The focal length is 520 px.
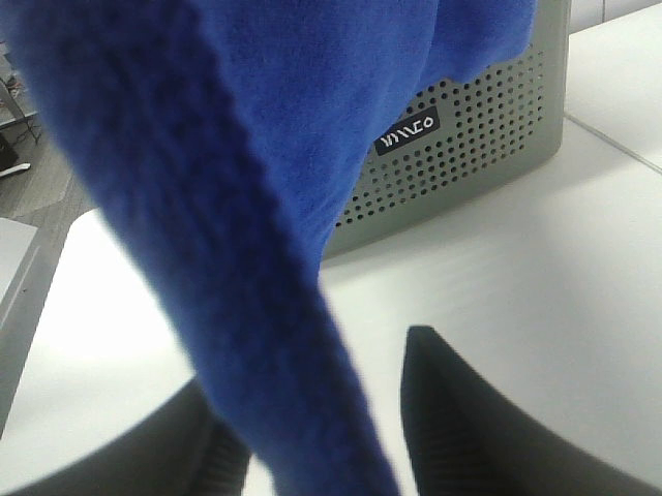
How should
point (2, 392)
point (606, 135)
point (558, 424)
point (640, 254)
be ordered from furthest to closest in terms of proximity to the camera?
point (2, 392), point (606, 135), point (640, 254), point (558, 424)

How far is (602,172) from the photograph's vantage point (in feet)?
1.529

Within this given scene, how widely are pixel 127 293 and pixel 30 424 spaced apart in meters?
0.141

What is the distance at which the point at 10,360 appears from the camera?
105.8cm

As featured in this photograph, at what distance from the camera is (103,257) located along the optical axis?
23.15 inches

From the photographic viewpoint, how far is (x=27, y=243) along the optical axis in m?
1.292

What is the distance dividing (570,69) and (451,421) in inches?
25.24

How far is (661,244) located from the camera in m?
0.384

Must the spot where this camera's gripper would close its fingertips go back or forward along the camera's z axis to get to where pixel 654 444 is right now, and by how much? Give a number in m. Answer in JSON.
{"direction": "forward", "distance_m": 0.158}

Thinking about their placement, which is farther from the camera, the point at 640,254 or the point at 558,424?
the point at 640,254

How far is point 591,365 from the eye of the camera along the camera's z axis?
0.325 metres

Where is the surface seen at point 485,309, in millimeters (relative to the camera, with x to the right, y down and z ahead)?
(114, 59, 382)

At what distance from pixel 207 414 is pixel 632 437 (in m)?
0.288

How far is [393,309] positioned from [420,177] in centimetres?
11.5

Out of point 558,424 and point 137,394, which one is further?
point 137,394

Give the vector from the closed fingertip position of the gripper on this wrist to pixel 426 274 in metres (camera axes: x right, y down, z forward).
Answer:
(0.079, 0.005, 0.308)

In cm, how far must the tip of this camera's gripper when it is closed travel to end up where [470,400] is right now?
4.2

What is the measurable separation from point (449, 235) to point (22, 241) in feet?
3.947

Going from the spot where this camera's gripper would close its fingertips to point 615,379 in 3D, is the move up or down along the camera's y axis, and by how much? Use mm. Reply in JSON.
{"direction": "down", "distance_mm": 59}

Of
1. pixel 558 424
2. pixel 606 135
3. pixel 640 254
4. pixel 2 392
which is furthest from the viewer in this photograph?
pixel 2 392

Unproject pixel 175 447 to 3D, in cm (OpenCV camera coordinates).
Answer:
(-2.1, 2.9, 7.0)

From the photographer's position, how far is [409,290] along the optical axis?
16.49 inches

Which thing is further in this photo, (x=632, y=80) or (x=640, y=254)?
(x=632, y=80)

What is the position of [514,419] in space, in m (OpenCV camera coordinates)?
(0.028, 0.029, 0.080)

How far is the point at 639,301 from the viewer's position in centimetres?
35.1

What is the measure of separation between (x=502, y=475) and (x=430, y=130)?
14.71 inches

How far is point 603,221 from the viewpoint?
419 millimetres
